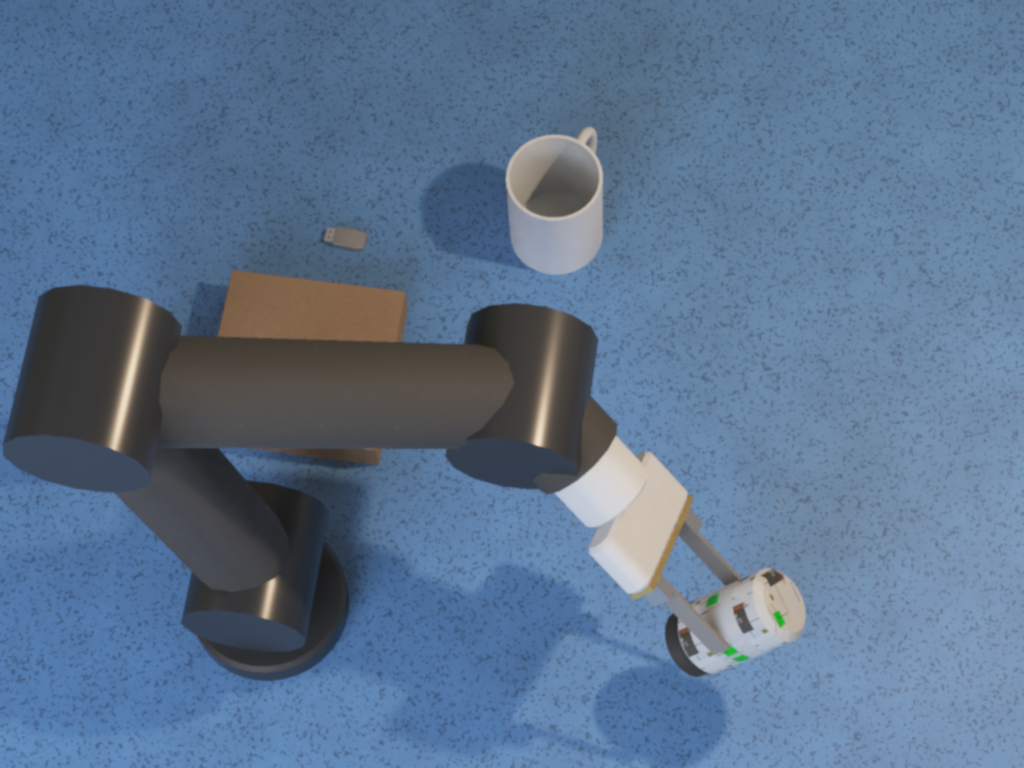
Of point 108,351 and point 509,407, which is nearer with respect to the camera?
point 108,351

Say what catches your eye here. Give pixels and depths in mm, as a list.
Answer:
- plug [346, 238]: 2359 mm

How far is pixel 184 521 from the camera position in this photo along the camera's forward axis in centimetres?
192.4

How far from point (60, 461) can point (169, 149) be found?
27.54 inches

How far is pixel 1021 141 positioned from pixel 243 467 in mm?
805

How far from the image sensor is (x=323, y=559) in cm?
220.4

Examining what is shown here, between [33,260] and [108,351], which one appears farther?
[33,260]

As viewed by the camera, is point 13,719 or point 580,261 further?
point 580,261

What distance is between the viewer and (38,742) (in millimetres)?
2183

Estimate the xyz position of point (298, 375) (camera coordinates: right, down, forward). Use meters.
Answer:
(-0.159, -0.006, 1.844)

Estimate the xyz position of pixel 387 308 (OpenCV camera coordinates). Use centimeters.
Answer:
(-11.5, -7.0, 229.4)

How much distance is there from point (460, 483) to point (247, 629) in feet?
0.889

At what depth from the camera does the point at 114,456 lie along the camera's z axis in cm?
174.6

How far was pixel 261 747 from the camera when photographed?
217.4 centimetres

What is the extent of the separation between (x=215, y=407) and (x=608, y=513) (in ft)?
1.191

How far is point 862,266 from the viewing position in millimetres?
2338

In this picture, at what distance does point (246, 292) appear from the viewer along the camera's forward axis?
2306 mm

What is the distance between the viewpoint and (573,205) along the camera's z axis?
236.9 cm
